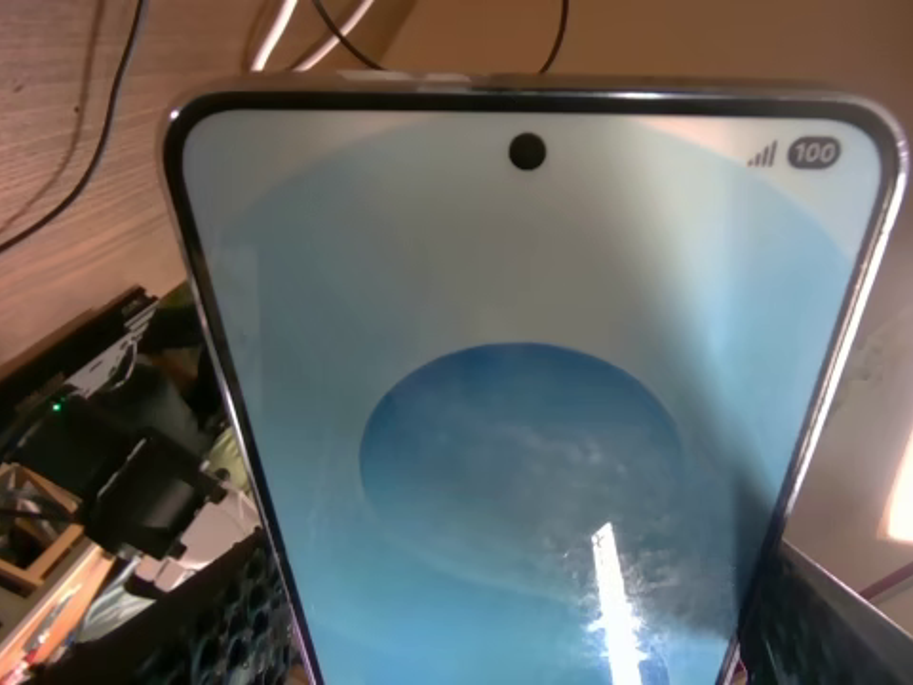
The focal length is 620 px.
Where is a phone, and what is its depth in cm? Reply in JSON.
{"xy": [531, 273], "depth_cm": 6.4}
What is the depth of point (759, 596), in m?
0.08
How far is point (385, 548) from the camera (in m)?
0.08
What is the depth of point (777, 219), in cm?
6.0
